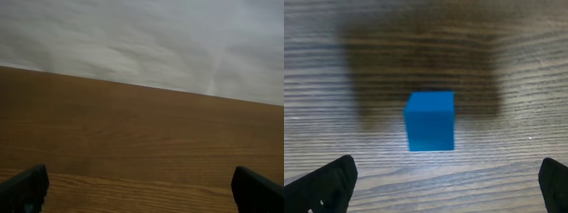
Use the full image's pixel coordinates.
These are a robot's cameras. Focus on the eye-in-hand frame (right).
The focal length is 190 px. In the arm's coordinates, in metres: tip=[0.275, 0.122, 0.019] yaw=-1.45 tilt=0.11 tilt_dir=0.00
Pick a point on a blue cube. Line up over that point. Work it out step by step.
Blue cube: at (430, 120)
Where the gripper would land: (446, 156)
Offset right in the image ≈ -0.009 m
Offset up in the image ≈ 0.023 m
Image right, in the arm's axes = (cos(yaw), sin(yaw)) = (cos(-1.45), sin(-1.45)) = (0.121, -0.993)
Image up, in the arm's axes = (-sin(yaw), cos(yaw)) = (0.993, 0.121)
Move = offset right × image right + offset up × image up = -0.009 × (0.121, -0.993) + 0.023 × (0.993, 0.121) = (0.022, 0.012) m
New position = tip + move = (0.275, 0.122) + (0.022, 0.012) = (0.297, 0.134) m
Length of the move = √(0.022² + 0.012²) = 0.025 m
Lined up before moving (within 0.02 m)? 0.025 ≥ 0.02, so no
